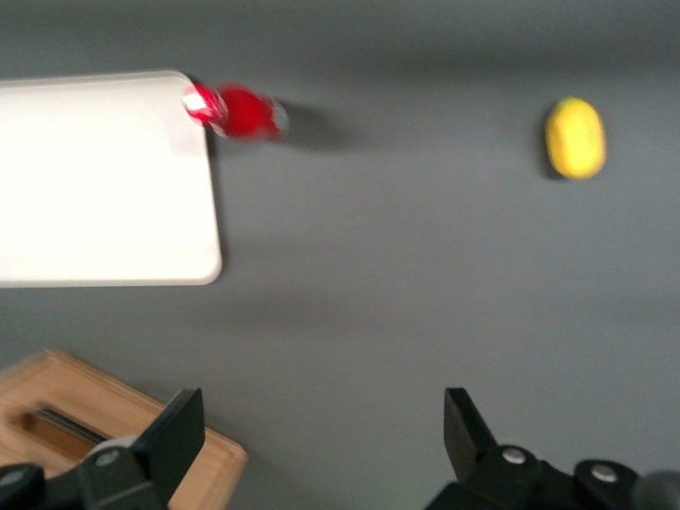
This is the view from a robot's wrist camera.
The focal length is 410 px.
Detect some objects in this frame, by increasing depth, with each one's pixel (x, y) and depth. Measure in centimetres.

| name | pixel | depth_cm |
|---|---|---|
| red bottle | [233, 111] | 36.3 |
| yellow oval object | [575, 134] | 43.7 |
| white tray | [104, 180] | 53.1 |
| wooden box | [90, 397] | 57.8 |

